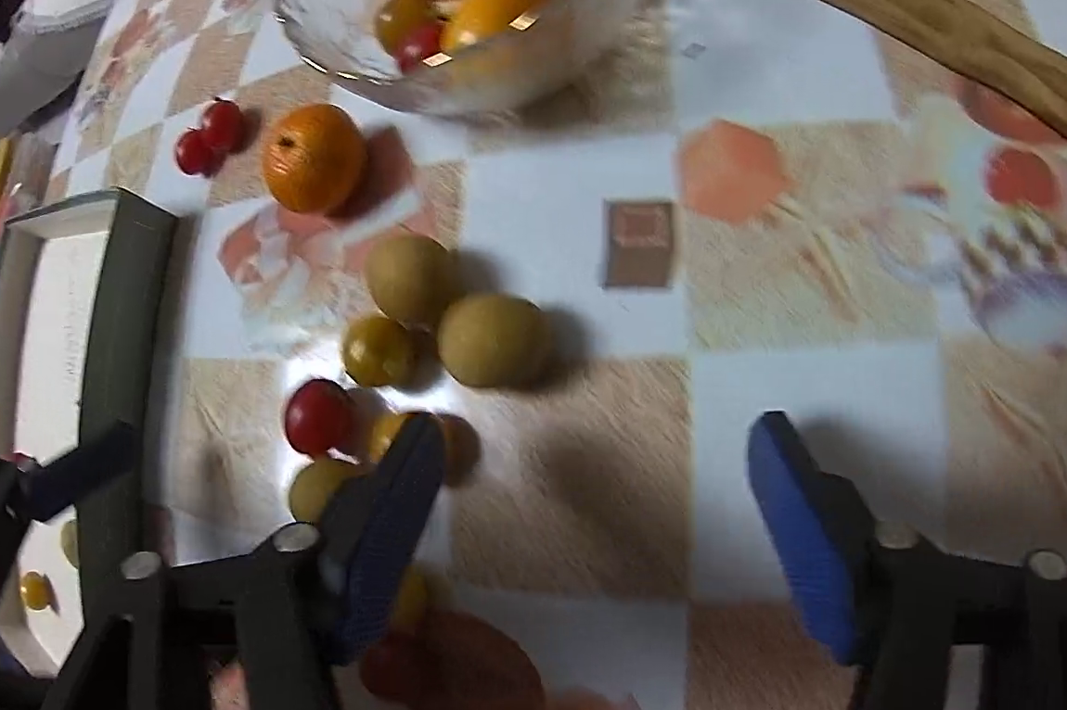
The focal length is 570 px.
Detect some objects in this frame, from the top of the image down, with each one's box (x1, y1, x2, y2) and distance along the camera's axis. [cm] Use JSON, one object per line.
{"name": "red cherry tomato", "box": [395, 20, 443, 73], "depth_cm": 16.6}
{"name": "red cherry tomato", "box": [201, 99, 246, 154], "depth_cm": 19.7}
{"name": "red cherry tomato", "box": [174, 129, 223, 177], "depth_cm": 20.1}
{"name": "red cherry tomato", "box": [984, 147, 1059, 210], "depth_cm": 13.1}
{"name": "red cherry tomato", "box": [284, 378, 354, 458], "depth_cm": 14.5}
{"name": "yellow cherry tomato", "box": [388, 564, 430, 635], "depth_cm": 12.8}
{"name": "red cherry tomato", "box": [360, 634, 429, 705], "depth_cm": 12.1}

